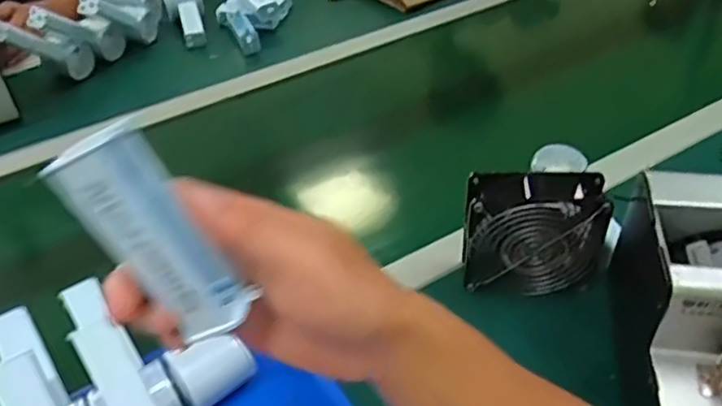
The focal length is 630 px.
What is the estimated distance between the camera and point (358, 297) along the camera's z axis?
0.272 metres

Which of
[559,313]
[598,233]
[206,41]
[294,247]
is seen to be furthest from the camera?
[206,41]

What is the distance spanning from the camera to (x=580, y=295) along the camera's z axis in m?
0.595

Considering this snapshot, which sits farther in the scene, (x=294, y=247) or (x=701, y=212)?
(x=701, y=212)

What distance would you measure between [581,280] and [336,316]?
38.0 cm

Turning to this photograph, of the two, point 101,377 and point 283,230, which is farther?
point 101,377

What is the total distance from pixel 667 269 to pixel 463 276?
0.664 ft

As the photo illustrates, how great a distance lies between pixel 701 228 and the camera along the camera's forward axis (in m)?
0.491

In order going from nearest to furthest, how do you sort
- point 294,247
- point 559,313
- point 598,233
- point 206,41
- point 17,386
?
1. point 294,247
2. point 17,386
3. point 598,233
4. point 559,313
5. point 206,41

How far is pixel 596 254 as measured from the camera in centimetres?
56.7

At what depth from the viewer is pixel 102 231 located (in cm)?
26.6

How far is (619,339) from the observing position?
1.972 feet

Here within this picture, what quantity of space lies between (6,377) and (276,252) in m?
0.286

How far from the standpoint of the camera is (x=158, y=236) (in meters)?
0.268

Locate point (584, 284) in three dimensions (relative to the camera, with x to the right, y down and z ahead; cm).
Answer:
(20.8, 7.6, 58.9)

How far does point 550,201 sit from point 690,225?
4.18 inches

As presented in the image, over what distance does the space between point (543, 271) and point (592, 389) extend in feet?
0.464

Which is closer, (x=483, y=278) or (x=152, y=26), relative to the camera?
(x=483, y=278)

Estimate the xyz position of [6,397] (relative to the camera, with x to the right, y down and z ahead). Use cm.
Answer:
(-24.1, 13.2, 43.1)

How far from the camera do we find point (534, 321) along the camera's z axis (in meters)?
0.613

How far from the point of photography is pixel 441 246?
2.083 feet

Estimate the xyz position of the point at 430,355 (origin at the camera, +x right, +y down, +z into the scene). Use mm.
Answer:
(33, 72, 300)

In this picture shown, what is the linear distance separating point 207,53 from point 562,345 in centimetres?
72.7
